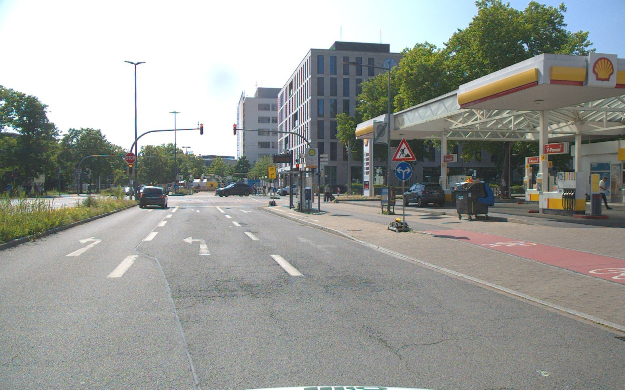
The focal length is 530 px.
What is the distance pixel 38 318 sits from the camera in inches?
237

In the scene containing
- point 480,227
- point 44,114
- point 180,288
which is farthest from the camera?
point 44,114

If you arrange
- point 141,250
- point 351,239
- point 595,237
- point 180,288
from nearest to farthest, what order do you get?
1. point 180,288
2. point 141,250
3. point 595,237
4. point 351,239

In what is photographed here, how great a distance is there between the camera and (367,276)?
9549mm

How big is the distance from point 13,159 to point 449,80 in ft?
202

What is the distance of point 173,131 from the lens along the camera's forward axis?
148 ft

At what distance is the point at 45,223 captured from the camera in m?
15.6

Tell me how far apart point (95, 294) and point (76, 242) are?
25.4ft

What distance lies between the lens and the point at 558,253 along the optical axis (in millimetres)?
11821

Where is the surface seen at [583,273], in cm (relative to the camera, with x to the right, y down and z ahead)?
(478, 140, 946)

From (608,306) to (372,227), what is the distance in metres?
12.6

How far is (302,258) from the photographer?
466 inches

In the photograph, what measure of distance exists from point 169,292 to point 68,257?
484cm

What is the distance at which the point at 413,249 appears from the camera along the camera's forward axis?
13.5 m

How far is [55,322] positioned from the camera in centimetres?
584

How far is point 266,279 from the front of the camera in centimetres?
902

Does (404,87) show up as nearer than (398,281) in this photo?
No

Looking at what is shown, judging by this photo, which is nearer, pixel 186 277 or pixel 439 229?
pixel 186 277

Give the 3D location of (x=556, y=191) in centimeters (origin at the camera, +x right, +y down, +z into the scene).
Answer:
(1149, -2, 2532)

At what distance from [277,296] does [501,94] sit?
1753 centimetres

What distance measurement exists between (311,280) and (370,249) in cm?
499

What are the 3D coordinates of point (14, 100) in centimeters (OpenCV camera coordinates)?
(-4399, -1265, 7632)

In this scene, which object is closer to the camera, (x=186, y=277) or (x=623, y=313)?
(x=623, y=313)
